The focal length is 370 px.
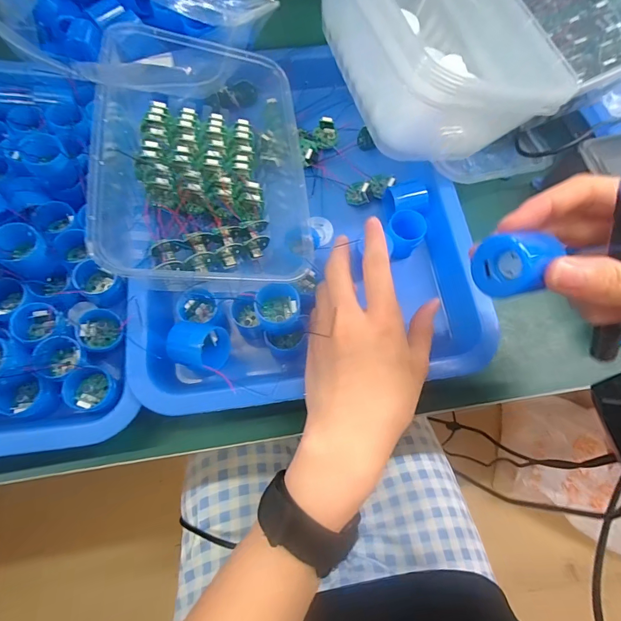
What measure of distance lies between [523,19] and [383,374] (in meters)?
0.295

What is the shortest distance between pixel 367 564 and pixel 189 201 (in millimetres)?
377

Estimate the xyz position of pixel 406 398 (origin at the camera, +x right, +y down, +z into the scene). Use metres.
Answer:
(0.056, 0.051, 0.217)

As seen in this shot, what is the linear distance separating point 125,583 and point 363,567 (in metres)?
1.433

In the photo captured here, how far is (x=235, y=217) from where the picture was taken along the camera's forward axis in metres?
0.313

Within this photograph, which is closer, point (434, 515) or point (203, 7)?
point (203, 7)

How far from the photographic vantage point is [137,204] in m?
0.290

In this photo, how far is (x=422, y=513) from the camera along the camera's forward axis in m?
0.383

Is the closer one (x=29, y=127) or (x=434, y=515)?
(x=29, y=127)

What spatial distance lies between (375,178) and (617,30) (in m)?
0.218

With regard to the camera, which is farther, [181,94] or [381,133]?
[181,94]

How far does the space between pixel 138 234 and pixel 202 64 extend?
17.8cm

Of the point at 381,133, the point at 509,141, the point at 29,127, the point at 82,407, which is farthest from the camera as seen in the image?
the point at 509,141

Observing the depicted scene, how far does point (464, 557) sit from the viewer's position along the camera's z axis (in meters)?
0.369

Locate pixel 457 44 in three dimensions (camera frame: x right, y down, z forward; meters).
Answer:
(0.129, -0.233, 0.329)

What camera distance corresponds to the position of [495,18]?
0.304 m

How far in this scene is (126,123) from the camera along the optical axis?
0.999 ft

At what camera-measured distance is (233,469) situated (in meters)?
0.381

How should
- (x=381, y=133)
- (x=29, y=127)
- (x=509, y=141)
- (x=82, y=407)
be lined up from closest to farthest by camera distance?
(x=82, y=407) → (x=381, y=133) → (x=29, y=127) → (x=509, y=141)

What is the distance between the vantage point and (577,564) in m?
0.875

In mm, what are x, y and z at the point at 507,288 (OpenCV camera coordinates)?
(90, -10, 170)

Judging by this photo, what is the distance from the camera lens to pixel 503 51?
0.986 feet

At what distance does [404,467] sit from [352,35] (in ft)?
1.343
